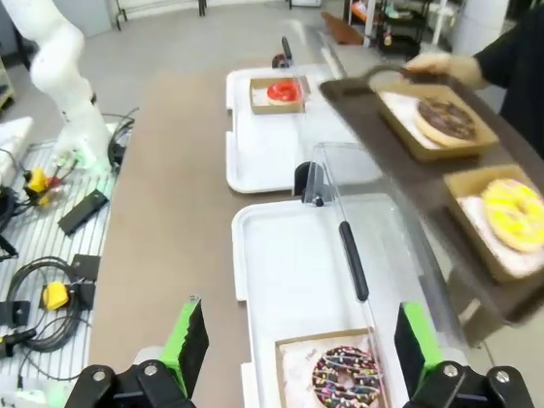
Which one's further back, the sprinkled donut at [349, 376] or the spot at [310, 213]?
the spot at [310, 213]
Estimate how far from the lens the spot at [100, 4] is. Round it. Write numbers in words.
three hundred thirty-one centimetres
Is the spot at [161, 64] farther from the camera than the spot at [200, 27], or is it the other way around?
the spot at [200, 27]
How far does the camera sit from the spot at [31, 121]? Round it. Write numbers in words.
one hundred eight centimetres
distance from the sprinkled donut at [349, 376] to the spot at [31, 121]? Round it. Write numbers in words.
one hundred thirty-two centimetres
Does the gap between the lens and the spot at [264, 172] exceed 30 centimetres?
yes
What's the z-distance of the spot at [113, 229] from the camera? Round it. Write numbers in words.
sixty-three centimetres
